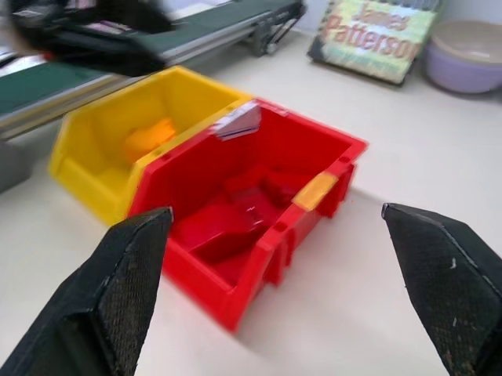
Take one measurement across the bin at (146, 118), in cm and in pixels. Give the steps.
True size ≈ 17.6 cm
Opposite edges: (69, 191), (195, 73)
Size in the image = sqrt((195 - 69)^2 + (191 - 73)^2) = 173 px
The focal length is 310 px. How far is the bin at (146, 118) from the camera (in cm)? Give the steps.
Depth = focal length * true size / size in the image = 310 * 17.6 / 173 = 31.5 cm
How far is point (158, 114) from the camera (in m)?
0.353
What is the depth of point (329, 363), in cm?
20.7
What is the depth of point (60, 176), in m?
0.289
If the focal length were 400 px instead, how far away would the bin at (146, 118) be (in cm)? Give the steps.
Depth = focal length * true size / size in the image = 400 * 17.6 / 173 = 40.7 cm
